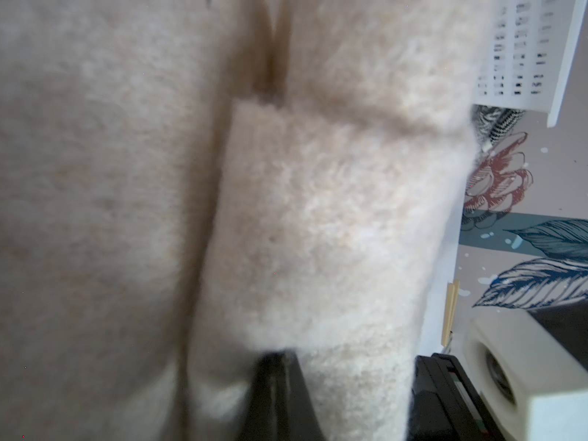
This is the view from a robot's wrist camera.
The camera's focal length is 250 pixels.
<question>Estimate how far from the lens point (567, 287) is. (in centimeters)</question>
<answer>Around 55.4cm</answer>
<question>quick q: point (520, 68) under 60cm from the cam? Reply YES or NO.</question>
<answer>YES</answer>
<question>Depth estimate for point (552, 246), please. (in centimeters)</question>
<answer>Around 56.4cm</answer>
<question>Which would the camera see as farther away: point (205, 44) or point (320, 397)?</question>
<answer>Point (320, 397)</answer>
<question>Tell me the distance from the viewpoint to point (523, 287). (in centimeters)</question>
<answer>Around 59.5cm</answer>
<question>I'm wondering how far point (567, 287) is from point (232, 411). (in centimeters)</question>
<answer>Around 75.5cm</answer>
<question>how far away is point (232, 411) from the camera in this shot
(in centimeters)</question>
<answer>Around 8.0cm</answer>
